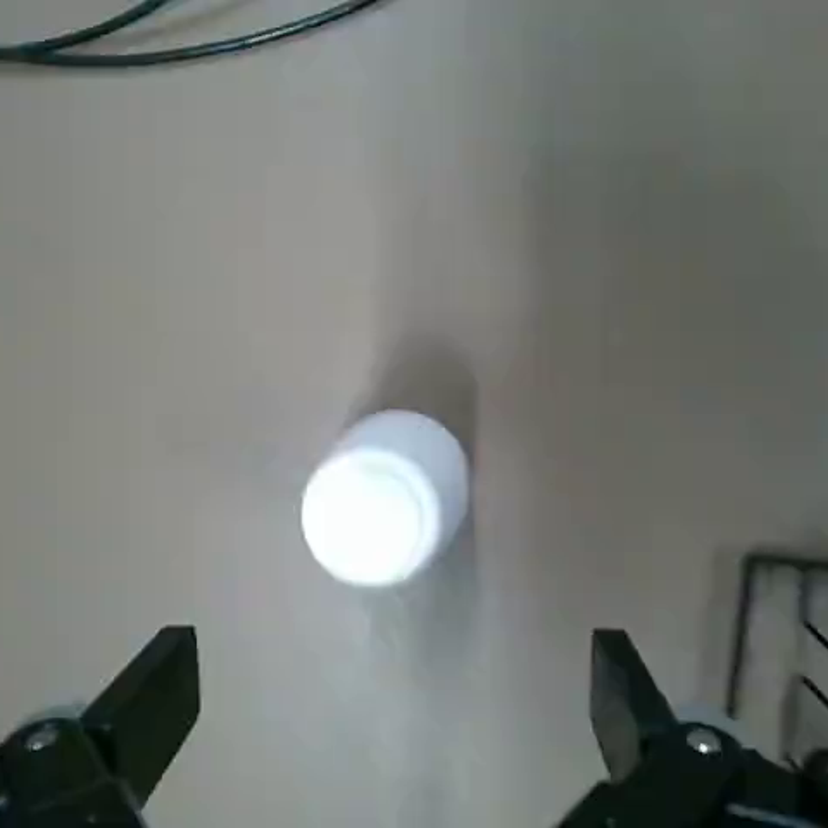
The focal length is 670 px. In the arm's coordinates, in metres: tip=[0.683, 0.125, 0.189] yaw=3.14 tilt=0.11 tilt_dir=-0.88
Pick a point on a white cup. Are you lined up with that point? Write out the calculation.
White cup: pixel (383, 494)
Spot straight below the gripper: (437, 542)
Gap right in the picture: about -0.020 m
Gap up in the picture: about 0.019 m
Picture right, in the arm's axes = (cos(yaw), sin(yaw)) = (cos(3.14), sin(3.14)) = (-1.000, 0.002)
Picture up, in the arm's axes = (-sin(yaw), cos(yaw)) = (-0.002, -1.000)
Move = gap right * picture right + gap up * picture up = -0.020 * (-1.000, 0.002) + 0.019 * (-0.002, -1.000) = (0.020, -0.019) m
Goal = tip + move = (0.683, 0.125) + (0.020, -0.019) = (0.703, 0.106) m
Distance to move = sqrt(0.020^2 + (-0.019)^2) = 0.028 m
Lined up (within 0.02 m)? 0.028 >= 0.02, so no
